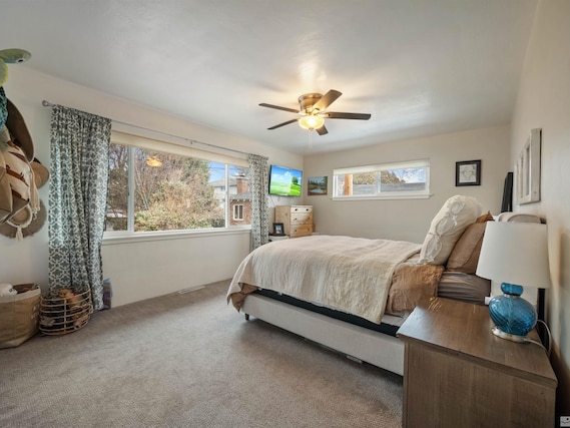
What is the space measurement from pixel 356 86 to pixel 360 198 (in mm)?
2729

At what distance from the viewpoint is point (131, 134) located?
3.01m

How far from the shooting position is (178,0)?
1.48 meters

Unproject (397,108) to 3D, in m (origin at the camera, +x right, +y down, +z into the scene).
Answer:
(1.41, -1.32, 3.08)

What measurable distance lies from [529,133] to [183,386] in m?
3.01

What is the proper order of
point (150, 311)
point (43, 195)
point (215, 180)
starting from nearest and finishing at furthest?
point (43, 195) → point (150, 311) → point (215, 180)

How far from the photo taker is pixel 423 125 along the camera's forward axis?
12.1 ft

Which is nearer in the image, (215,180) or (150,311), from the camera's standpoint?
(150,311)

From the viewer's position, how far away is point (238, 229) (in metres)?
4.42

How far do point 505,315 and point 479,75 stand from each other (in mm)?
2336

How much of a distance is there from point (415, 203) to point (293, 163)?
2594 millimetres

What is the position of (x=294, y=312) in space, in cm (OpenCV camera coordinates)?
(8, 90, 221)

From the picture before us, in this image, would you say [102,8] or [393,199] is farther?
[393,199]

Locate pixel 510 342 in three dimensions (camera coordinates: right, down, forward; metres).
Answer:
(0.93, 0.53, 1.02)

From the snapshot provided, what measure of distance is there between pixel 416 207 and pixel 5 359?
17.3ft

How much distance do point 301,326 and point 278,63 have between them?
2324 millimetres

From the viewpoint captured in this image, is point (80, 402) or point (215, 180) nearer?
point (80, 402)

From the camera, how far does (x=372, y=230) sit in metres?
4.80

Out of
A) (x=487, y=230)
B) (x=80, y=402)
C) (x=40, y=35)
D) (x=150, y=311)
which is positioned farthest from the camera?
(x=150, y=311)

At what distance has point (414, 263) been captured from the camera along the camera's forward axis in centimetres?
190

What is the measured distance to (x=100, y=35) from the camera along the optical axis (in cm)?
180

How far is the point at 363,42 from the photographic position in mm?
1858

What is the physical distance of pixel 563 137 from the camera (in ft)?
3.40
